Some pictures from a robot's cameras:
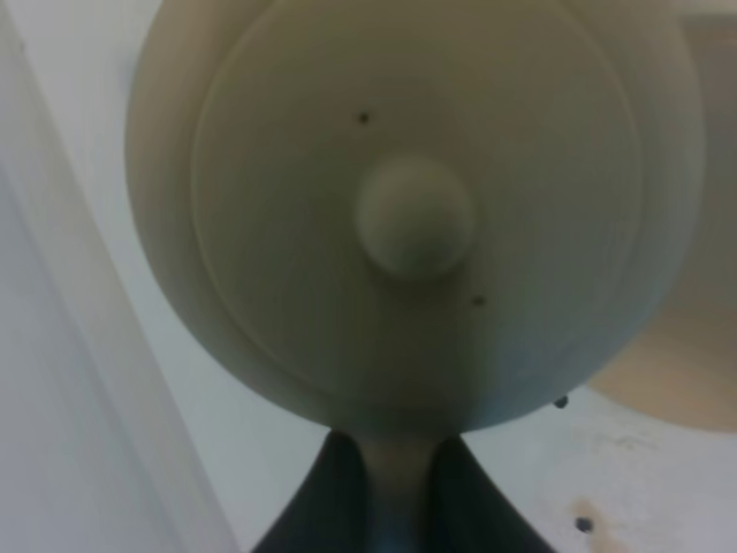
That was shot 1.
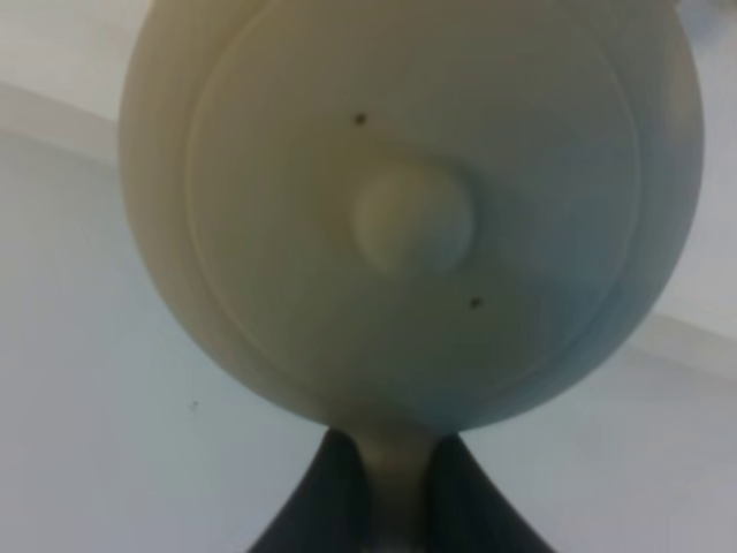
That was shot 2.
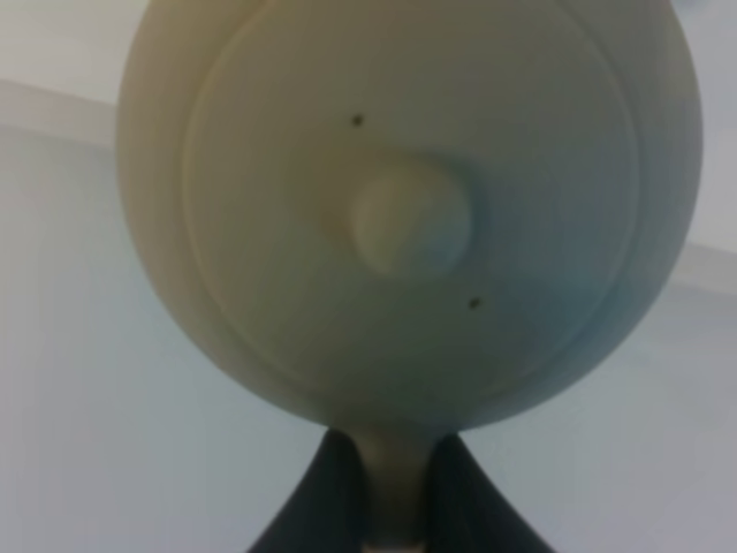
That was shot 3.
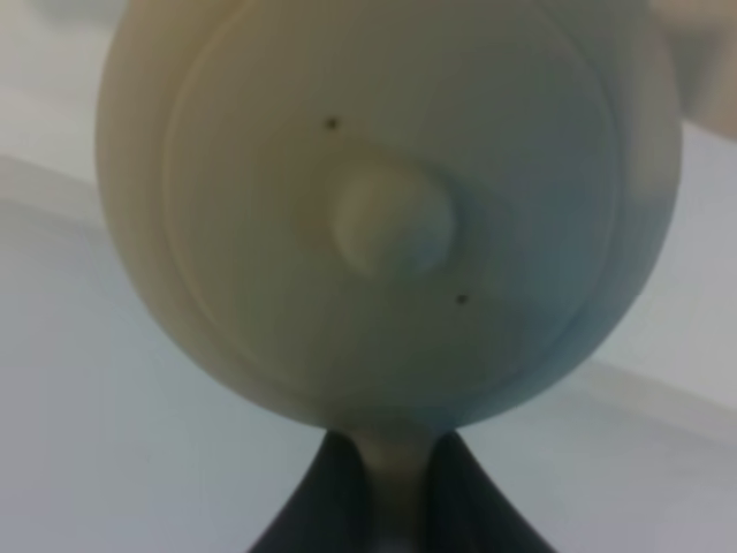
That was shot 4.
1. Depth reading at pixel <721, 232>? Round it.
About 10 inches.
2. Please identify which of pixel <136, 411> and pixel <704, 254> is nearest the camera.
Pixel <704, 254>.
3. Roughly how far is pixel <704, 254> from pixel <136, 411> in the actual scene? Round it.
About 10 inches.
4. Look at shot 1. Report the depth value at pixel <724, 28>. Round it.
About 6 inches.
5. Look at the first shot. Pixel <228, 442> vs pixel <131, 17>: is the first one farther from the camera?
Yep.
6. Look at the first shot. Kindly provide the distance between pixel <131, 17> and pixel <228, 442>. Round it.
About 7 inches.
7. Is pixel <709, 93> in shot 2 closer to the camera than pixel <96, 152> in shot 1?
Yep.
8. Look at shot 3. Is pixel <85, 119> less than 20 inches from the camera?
Yep.
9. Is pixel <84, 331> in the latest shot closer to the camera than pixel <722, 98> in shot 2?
Nope.
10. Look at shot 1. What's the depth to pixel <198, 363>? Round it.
About 12 inches.
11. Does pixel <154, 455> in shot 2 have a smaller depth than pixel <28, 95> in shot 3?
Nope.
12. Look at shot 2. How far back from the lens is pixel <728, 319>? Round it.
About 13 inches.
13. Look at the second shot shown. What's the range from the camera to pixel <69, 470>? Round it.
About 13 inches.
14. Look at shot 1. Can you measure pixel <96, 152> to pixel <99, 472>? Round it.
About 6 inches.
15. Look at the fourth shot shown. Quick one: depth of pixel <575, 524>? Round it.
About 15 inches.
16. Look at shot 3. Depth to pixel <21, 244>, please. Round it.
About 12 inches.
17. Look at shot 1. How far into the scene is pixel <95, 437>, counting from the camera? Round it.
About 13 inches.
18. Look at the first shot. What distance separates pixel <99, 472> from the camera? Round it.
About 13 inches.
